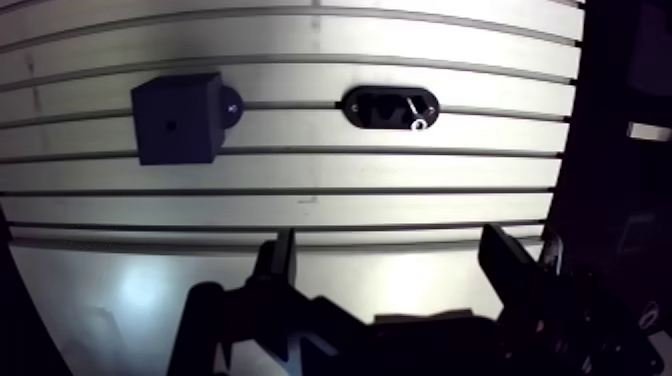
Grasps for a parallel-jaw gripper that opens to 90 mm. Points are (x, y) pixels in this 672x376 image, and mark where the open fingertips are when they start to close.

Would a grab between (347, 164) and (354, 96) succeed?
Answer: No

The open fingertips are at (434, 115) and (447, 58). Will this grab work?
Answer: No

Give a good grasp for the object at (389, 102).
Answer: [[409, 141], [414, 83]]

